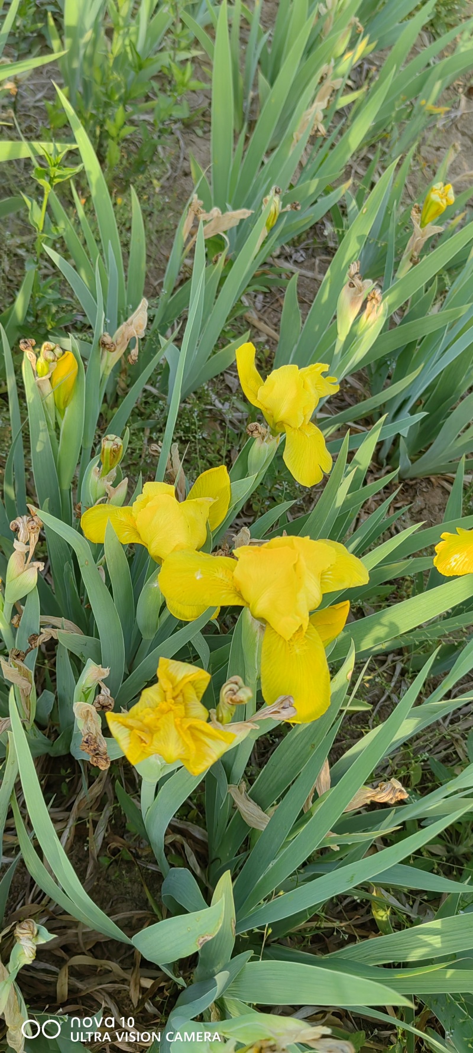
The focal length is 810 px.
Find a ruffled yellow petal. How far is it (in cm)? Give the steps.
Location: (172, 721)
Opposite edges: (107, 713), (234, 742)
Span in the image = √((234 − 107)² + (742 − 713)²) = 130 px
Real span ≈ 5.2 cm
Depth = focal length × real span / span in the image = 810 × 5.2 / 130 = 32.4 cm
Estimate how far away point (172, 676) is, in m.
0.333
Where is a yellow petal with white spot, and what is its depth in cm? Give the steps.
Location: (296, 672)
Opposite edges: (268, 625), (314, 719)
Span in the image = √((314 − 268)² + (719 − 625)²) = 105 px
Real span ≈ 4.7 cm
Depth = focal length × real span / span in the image = 810 × 4.7 / 105 = 36.3 cm
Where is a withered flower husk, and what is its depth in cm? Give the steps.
Location: (91, 735)
Opposite edges: (81, 702), (103, 770)
Span in the image = √((103 − 81)² + (770 − 702)²) = 71 px
Real span ≈ 3.4 cm
Depth = focal length × real span / span in the image = 810 × 3.4 / 71 = 38.8 cm
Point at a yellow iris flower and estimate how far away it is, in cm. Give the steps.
Location: (275, 605)
Opposite edges: (174, 553), (326, 645)
Span in the image = √((326 − 174)² + (645 − 553)²) = 178 px
Real span ≈ 7.9 cm
Depth = focal length × real span / span in the image = 810 × 7.9 / 178 = 35.9 cm
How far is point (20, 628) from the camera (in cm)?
45.5
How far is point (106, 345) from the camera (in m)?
0.525
